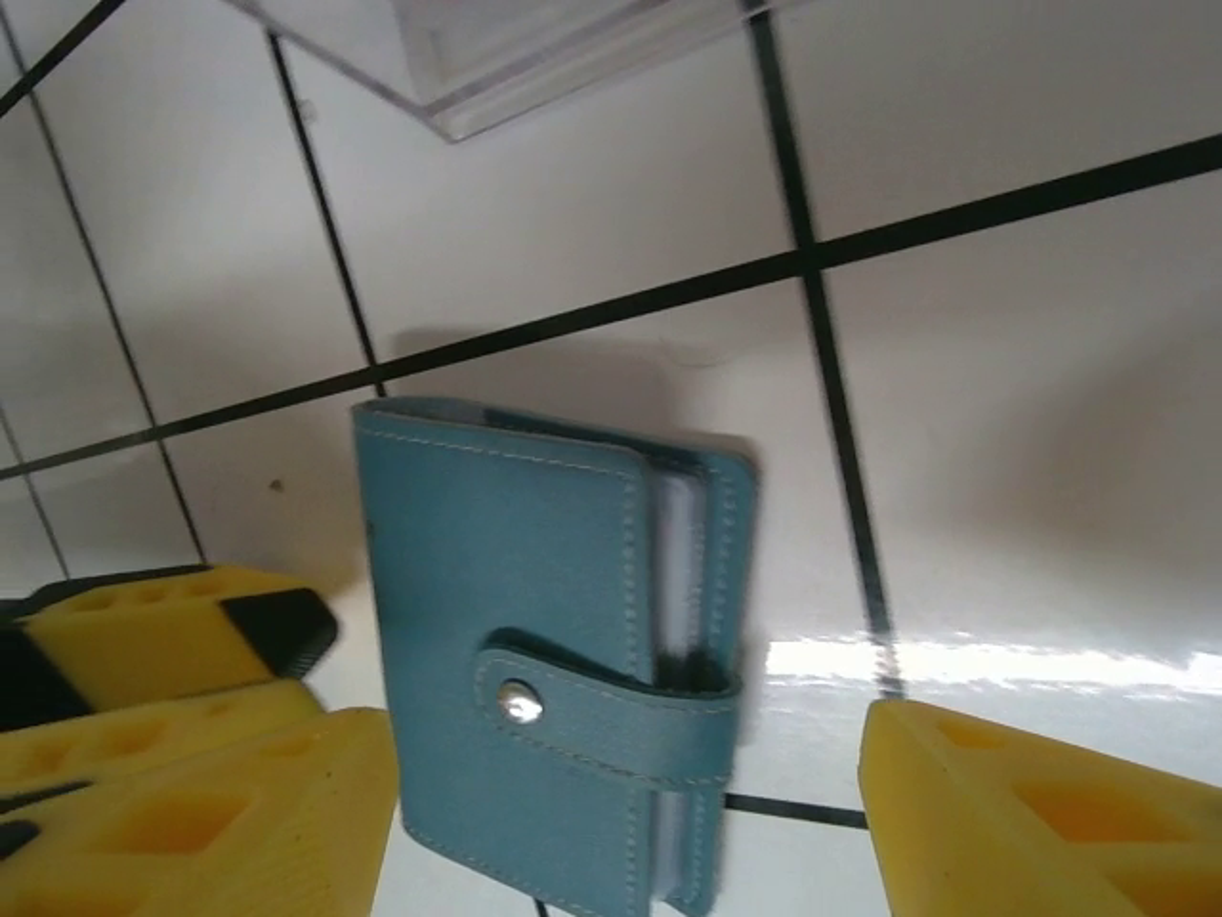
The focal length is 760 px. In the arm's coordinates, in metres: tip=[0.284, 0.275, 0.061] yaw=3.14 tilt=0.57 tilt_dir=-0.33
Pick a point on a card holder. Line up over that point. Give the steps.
Card holder: at (558, 562)
Where the gripper would land: (769, 591)
Gap right in the picture ~ -0.031 m
Gap up in the picture ~ 0.006 m
Picture right, in the arm's axes = (cos(yaw), sin(yaw)) = (cos(3.14), sin(3.14)) = (-1.000, 0.002)
Picture up, in the arm's axes = (-sin(yaw), cos(yaw)) = (-0.002, -1.000)
Move = gap right * picture right + gap up * picture up = -0.031 * (-1.000, 0.002) + 0.006 * (-0.002, -1.000) = (0.031, -0.006) m
New position = tip + move = (0.284, 0.275) + (0.031, -0.006) = (0.315, 0.269) m
Length of the move = sqrt(0.031**2 + (-0.006)**2) = 0.032 m
Lined up before moving (within 0.02 m)? 0.032 >= 0.02, so no
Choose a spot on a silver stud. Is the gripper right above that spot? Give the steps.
Silver stud: at (520, 702)
Where the gripper would land: (769, 591)
Gap right in the picture ~ -0.040 m
Gap up in the picture ~ -0.023 m
Picture right, in the arm's axes = (cos(yaw), sin(yaw)) = (cos(3.14), sin(3.14)) = (-1.000, 0.002)
Picture up, in the arm's axes = (-sin(yaw), cos(yaw)) = (-0.002, -1.000)
Move = gap right * picture right + gap up * picture up = -0.040 * (-1.000, 0.002) + (-0.023) * (-0.002, -1.000) = (0.040, 0.023) m
New position = tip + move = (0.284, 0.275) + (0.040, 0.023) = (0.324, 0.298) m
Length of the move = sqrt(0.040**2 + 0.023**2) = 0.046 m
Lined up (within 0.02 m)? 0.046 >= 0.02, so no
